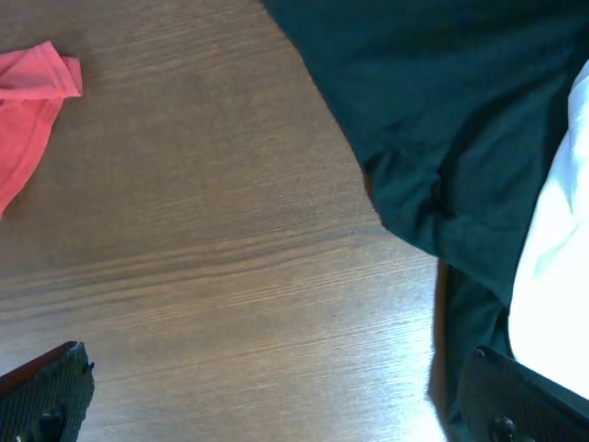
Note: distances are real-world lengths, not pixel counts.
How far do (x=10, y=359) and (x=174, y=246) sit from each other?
0.180 metres

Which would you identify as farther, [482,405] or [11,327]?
[11,327]

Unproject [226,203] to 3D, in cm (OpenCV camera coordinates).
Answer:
(-5.7, -1.5, 33.0)

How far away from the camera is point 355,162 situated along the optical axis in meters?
0.331

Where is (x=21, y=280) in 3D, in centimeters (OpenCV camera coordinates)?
(-23.6, 5.1, 33.0)

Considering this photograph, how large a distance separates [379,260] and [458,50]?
174mm

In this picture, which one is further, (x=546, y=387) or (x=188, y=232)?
(x=188, y=232)

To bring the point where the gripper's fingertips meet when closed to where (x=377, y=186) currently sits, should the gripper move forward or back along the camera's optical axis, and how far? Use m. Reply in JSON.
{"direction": "forward", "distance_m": 0.227}

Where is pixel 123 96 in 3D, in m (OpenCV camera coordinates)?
(-0.141, -0.103, 0.320)

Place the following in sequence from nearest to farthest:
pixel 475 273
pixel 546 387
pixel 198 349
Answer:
pixel 546 387 < pixel 475 273 < pixel 198 349

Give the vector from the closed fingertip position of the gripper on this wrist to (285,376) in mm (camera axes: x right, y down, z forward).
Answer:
(-3, 100, 251)

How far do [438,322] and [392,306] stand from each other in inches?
1.68

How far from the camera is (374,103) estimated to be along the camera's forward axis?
1.048ft

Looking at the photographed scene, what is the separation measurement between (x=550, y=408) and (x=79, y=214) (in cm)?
34.5

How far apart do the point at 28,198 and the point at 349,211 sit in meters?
0.271

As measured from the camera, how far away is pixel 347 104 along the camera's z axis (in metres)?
0.321

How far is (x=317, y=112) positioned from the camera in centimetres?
32.6

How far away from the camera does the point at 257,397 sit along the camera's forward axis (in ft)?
1.136

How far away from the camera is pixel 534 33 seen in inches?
11.11

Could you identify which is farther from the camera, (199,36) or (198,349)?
(198,349)

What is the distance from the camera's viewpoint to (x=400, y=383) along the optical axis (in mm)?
349

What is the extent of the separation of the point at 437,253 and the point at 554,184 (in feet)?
0.319

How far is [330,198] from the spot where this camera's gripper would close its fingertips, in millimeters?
246

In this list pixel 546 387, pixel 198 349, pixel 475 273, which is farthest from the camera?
pixel 198 349

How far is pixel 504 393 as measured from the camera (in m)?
0.080

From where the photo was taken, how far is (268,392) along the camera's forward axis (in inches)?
13.64

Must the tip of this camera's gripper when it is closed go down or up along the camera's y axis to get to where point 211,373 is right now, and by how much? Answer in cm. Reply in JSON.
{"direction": "down", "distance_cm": 9.8}
